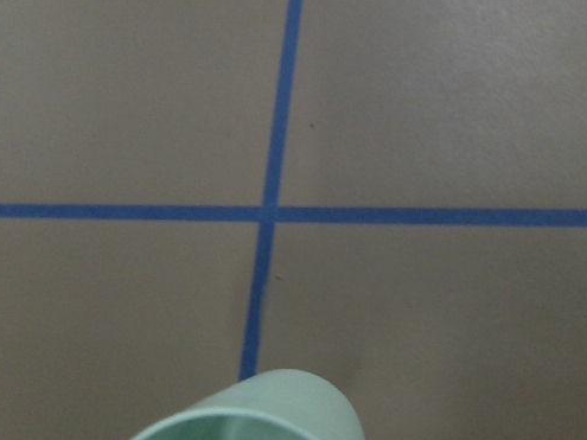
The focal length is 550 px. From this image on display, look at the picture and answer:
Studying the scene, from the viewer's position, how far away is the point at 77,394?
13.13 inches

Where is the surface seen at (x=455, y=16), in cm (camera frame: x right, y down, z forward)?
(9.8, -12.4, 32.7)

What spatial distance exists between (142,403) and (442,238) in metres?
0.196

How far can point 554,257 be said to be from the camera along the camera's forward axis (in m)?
0.283

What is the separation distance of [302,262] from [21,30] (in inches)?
10.81

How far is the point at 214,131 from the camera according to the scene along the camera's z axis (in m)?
0.350

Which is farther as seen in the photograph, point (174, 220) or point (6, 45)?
point (6, 45)

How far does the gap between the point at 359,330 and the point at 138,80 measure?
22.1 cm

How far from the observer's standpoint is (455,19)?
326 mm

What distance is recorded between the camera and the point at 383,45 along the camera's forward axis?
33.4 centimetres

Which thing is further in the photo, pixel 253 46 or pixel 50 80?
pixel 50 80

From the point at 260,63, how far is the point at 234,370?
0.625 ft

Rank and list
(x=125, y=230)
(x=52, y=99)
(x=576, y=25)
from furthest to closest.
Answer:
(x=52, y=99)
(x=125, y=230)
(x=576, y=25)

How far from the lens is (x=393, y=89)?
32.6cm

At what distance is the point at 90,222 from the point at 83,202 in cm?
1.5

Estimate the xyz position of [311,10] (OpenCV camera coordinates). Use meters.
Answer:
(0.012, -0.135, 0.353)

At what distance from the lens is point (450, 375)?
0.283m

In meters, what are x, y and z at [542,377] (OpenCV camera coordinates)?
(0.127, 0.081, 0.272)

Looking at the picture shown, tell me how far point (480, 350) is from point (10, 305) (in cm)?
28.9

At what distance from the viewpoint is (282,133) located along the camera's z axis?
0.338m

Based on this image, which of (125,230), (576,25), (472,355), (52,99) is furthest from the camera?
(52,99)

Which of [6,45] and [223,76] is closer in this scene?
[223,76]

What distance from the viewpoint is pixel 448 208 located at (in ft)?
0.993
